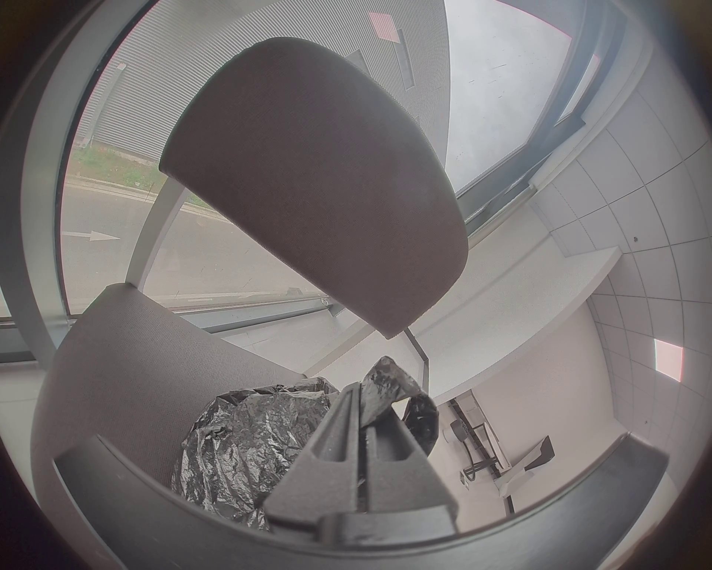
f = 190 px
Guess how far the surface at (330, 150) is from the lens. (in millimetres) Roughly 147 millimetres.
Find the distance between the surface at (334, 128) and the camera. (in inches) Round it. Roughly 5 inches.
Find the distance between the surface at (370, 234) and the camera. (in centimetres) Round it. Roughly 20 centimetres.
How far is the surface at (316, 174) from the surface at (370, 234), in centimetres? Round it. Roughly 8 centimetres.
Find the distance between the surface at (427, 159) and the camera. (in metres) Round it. Roughly 0.18 metres.
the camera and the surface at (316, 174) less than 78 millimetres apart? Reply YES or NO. NO.
